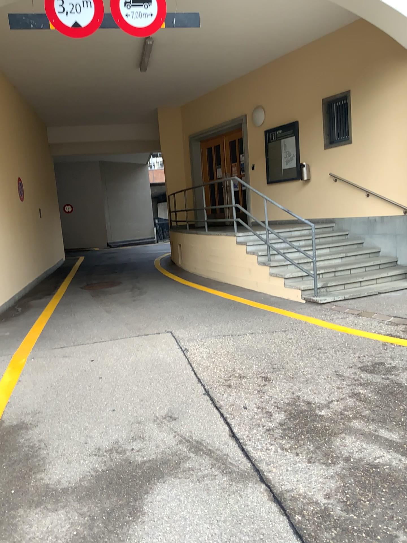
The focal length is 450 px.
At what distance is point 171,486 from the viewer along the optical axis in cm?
253

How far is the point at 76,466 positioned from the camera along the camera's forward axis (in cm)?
278

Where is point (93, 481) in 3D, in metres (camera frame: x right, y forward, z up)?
(-0.64, 2.62, -1.26)

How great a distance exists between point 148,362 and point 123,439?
137 cm

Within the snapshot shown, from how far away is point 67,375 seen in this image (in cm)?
419

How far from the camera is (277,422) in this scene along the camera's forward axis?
10.2ft

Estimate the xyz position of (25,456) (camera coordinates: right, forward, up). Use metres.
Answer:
(-1.15, 2.94, -1.24)

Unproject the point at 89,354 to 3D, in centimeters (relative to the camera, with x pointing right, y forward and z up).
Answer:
(-119, 472, -93)

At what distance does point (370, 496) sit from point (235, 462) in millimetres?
767

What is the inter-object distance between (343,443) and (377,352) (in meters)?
1.70

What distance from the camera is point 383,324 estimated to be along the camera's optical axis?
16.3ft

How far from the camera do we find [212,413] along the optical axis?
330cm

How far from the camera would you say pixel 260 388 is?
3.66m

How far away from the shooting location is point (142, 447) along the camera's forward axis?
2928 millimetres

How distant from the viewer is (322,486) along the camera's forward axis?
2428 millimetres
